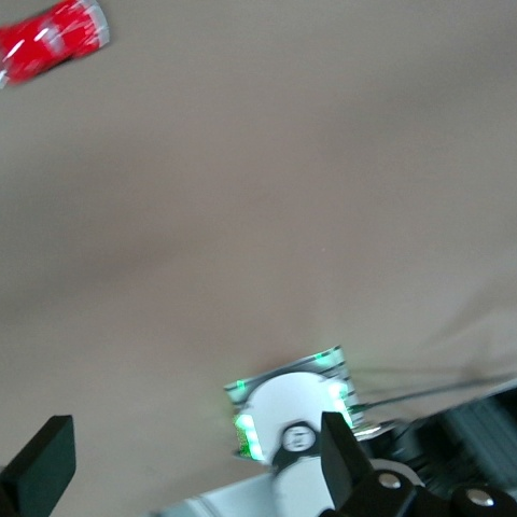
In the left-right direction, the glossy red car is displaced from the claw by 18.8 cm left.
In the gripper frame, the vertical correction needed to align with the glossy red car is 24.3 cm up.
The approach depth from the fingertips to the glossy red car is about 25.2 cm.
